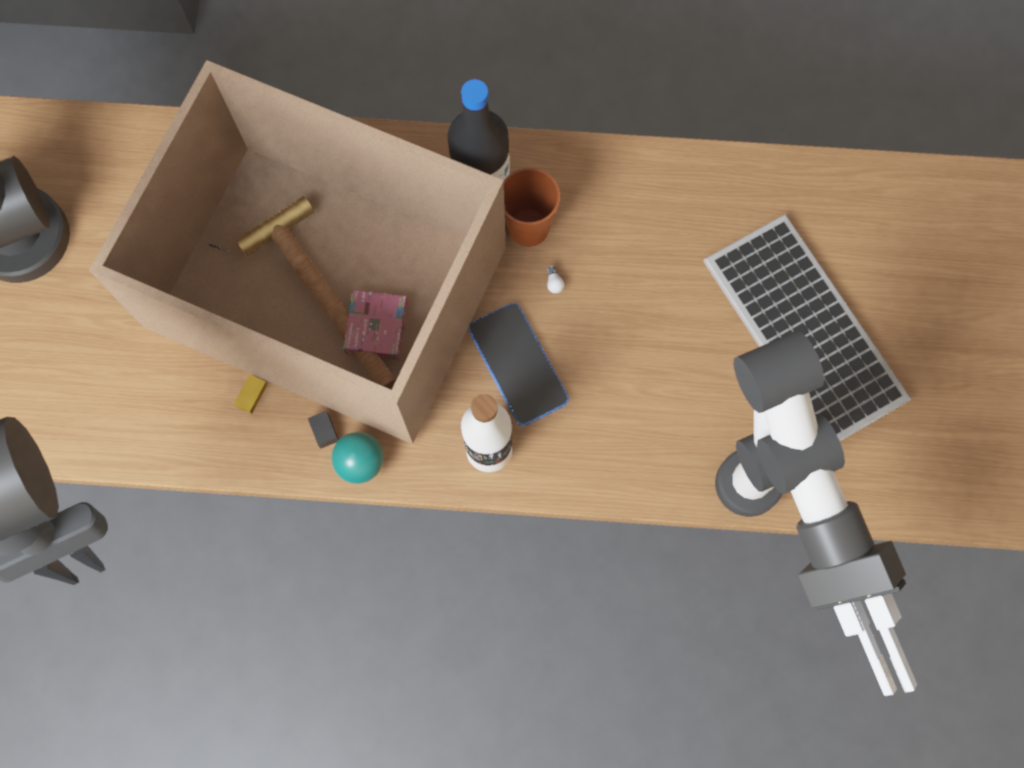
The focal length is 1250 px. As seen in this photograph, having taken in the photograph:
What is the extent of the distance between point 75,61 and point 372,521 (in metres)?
1.173

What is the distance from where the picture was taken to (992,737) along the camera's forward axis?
7.432ft

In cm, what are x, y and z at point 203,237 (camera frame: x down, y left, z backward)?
(-20.1, 42.2, -171.5)

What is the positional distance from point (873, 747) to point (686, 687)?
1.147ft

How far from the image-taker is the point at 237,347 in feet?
5.014

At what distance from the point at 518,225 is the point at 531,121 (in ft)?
3.384

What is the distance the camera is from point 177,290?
169.6cm

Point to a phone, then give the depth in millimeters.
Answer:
(518, 364), 1659 millimeters

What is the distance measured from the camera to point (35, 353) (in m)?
1.677

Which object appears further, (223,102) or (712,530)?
(712,530)

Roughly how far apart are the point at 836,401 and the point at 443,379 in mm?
516

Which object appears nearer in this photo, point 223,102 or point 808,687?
point 223,102

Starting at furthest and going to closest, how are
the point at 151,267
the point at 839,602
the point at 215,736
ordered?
the point at 215,736 → the point at 151,267 → the point at 839,602

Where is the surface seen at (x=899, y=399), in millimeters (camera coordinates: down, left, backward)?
(20, -506, -1636)

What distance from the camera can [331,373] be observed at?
4.718ft

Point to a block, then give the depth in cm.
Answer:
(250, 394), 164.5 cm

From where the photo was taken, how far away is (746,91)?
2604mm

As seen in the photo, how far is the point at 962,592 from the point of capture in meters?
2.333

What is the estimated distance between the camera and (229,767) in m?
2.263
